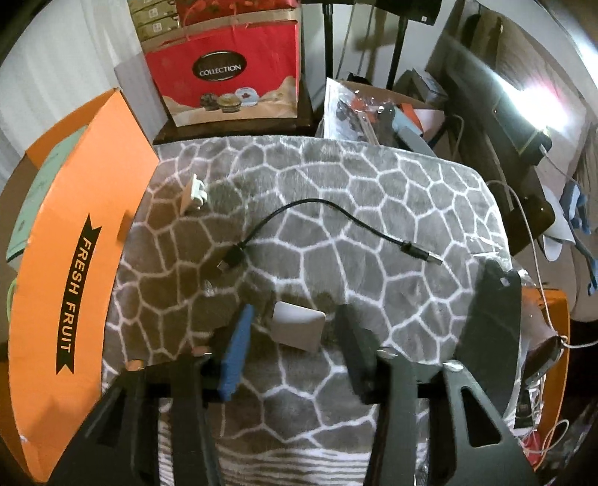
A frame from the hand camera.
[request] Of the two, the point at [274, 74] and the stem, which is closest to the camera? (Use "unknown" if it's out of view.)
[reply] unknown
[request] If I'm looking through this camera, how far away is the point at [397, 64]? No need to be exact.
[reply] 537 mm
